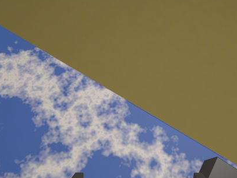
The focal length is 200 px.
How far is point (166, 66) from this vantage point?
3.642 feet

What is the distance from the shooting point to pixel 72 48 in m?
1.170

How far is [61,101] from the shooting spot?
0.308m

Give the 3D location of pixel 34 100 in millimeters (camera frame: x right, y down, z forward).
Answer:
(-124, 17, 309)

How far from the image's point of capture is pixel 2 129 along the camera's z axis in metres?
0.290

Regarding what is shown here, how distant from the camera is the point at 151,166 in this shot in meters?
0.262

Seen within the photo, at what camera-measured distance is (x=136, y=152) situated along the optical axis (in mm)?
271

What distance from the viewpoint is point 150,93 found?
1.038m

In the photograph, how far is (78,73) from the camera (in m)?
0.329

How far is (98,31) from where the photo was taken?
1.228m

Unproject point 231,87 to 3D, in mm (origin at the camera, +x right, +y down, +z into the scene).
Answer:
(633, -6, 1045)
